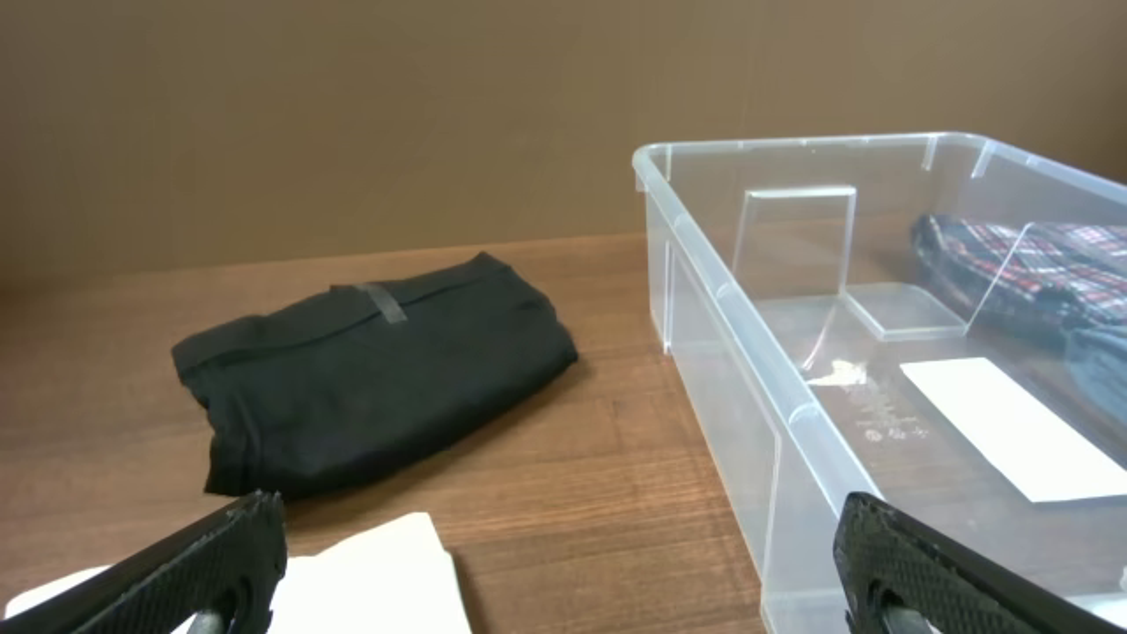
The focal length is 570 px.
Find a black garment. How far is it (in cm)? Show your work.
Location: (342, 388)
Edges: (215, 429), (555, 318)
Size in pixels = sqrt((555 - 215)**2 + (429 - 318)**2) = 358 px
Actual size ~ 22.2 cm
Depth = focal length * actual size / size in pixels = 570 * 22.2 / 358 = 35.3 cm
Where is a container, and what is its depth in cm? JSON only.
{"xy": [851, 249], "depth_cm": 48.6}
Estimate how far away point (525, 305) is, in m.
0.429
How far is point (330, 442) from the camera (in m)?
0.308
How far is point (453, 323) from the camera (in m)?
0.406
